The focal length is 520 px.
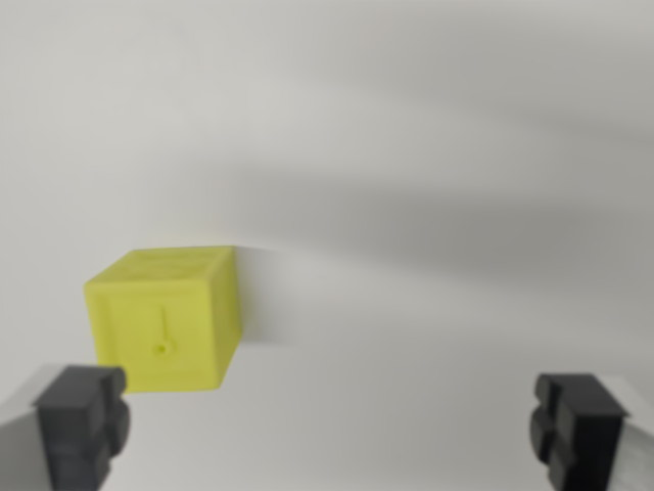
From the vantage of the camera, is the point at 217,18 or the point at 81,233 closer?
the point at 217,18

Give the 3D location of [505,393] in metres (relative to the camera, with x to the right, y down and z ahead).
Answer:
(0.094, 0.081, 0.287)

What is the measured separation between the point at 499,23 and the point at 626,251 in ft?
0.429

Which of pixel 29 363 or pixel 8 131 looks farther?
pixel 29 363

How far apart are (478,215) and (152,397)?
0.666 ft

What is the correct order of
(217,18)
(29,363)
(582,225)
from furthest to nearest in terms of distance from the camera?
(29,363) > (582,225) > (217,18)

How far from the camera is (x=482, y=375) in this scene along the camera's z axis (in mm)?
285

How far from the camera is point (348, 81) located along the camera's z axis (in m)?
0.246

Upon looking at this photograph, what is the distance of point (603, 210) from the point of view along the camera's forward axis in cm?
26.0

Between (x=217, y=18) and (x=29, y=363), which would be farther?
(x=29, y=363)

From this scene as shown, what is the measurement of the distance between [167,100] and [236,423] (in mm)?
177

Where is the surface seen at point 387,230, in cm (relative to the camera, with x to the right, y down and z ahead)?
(2.7, -0.8, 26.5)

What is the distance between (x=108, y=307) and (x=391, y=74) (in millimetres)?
164

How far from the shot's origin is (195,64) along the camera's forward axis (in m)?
0.244

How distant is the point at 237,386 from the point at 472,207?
0.522 ft

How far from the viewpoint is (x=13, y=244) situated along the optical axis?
10.62 inches

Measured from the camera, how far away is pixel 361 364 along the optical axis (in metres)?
0.284

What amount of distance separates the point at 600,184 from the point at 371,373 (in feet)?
0.500

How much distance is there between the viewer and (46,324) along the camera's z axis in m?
0.282

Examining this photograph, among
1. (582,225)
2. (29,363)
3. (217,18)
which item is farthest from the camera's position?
(29,363)

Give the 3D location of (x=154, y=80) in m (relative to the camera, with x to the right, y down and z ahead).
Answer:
(-0.085, -0.079, 0.246)

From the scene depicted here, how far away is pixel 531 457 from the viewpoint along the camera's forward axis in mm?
297

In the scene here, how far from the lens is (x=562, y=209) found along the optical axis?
26.0cm
